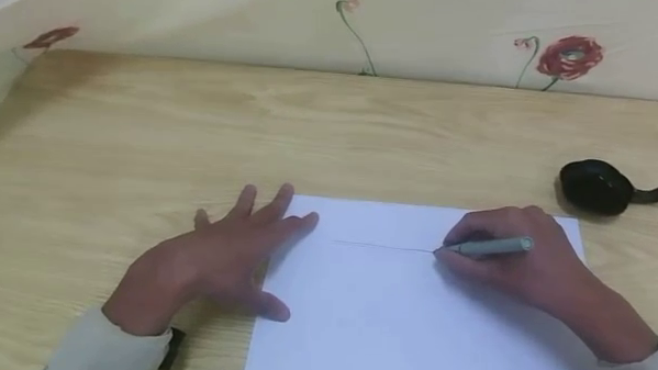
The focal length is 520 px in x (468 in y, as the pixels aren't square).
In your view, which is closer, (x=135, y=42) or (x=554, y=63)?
(x=554, y=63)

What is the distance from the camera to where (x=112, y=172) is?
0.576 m

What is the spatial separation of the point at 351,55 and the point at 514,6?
0.201 m

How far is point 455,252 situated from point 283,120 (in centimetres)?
26.4

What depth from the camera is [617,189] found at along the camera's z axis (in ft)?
1.690

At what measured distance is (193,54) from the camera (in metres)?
0.685

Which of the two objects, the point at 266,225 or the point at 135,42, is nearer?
the point at 266,225

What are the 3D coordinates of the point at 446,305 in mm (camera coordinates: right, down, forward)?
(106, 120, 473)

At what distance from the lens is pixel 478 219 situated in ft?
1.465

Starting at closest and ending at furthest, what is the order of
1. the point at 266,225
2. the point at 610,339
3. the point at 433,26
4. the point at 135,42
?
1. the point at 610,339
2. the point at 266,225
3. the point at 433,26
4. the point at 135,42

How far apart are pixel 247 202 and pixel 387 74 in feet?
0.854

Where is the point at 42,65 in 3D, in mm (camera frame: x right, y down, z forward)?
(-367, -171, 669)

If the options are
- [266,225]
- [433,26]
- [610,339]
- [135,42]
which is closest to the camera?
[610,339]

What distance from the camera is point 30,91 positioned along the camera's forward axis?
0.644 meters

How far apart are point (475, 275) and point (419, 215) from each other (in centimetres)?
9.6

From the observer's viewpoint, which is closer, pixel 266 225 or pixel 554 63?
pixel 266 225

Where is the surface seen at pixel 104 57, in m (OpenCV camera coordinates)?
(-0.296, -0.187, 0.684)

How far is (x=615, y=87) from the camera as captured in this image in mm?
600

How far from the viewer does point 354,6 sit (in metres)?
0.582

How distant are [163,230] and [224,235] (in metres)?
0.136

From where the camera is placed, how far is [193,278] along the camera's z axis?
1.294 feet

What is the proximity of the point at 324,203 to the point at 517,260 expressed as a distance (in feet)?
0.668

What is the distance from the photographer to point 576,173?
0.523 metres
